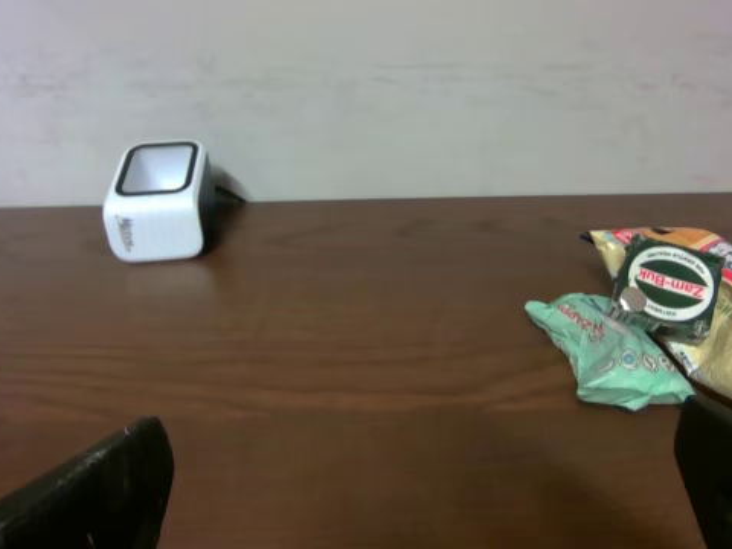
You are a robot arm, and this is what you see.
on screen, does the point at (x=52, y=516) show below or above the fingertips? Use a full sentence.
In the image, the point at (x=52, y=516) is below the fingertips.
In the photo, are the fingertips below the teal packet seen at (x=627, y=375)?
Yes.
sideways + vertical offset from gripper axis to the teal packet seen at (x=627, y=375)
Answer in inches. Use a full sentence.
In gripper coordinates, pointing the fingers straight at the teal packet seen at (x=627, y=375) calls for a shift of 5.2 in right and 4.5 in down.
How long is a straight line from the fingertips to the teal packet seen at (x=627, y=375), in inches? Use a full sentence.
The teal packet seen at (x=627, y=375) is located 10.0 in from the end effector's fingertips.
